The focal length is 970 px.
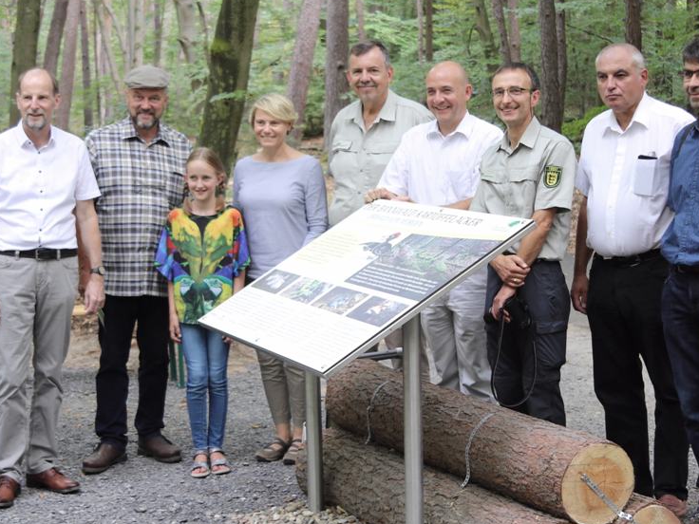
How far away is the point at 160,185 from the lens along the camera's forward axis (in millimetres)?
5740

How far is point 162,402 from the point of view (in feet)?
20.2

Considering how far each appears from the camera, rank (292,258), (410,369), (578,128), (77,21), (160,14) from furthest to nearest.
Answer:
(160,14)
(77,21)
(578,128)
(292,258)
(410,369)

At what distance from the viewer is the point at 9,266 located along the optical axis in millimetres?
5193

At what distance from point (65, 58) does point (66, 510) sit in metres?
21.8

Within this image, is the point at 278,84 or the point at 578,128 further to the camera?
the point at 278,84

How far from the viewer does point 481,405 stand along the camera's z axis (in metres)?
4.35

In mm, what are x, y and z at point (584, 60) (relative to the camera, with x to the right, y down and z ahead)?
(5226, -4486, 21321)

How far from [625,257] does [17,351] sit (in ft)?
10.4

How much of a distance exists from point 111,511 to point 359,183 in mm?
2242

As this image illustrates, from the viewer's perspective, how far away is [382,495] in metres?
4.51

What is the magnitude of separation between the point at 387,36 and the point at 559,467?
23488mm

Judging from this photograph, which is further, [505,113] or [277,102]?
[277,102]

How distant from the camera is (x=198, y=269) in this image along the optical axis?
220 inches

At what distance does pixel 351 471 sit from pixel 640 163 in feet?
6.59

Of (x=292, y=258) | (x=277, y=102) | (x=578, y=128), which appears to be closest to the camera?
(x=292, y=258)

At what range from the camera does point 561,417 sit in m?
4.71

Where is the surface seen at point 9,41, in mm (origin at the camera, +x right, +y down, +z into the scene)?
(-12019, -7833, 34812)

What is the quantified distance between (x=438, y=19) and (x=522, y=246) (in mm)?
19105

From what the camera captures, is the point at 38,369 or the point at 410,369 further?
the point at 38,369

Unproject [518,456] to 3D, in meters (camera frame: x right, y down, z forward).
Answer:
(0.68, 0.79, 3.94)

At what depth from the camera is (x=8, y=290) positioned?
5.19 m

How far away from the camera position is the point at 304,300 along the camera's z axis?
420 cm
